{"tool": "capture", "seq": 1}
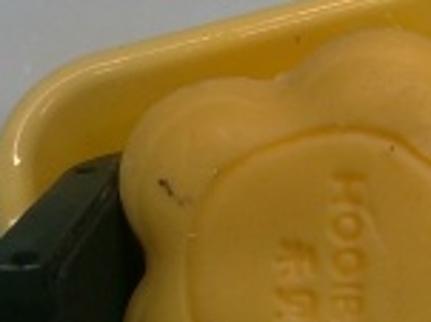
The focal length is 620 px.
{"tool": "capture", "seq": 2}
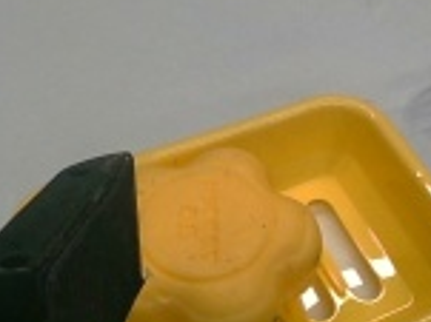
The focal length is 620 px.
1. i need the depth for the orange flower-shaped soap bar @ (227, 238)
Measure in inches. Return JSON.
{"answer_in": 6.7}
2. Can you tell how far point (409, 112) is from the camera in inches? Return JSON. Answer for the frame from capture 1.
{"answer_in": 2.7}
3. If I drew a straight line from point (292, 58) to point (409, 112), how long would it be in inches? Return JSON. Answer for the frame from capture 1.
{"answer_in": 1.8}
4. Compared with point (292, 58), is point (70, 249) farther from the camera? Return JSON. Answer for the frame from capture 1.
{"answer": false}
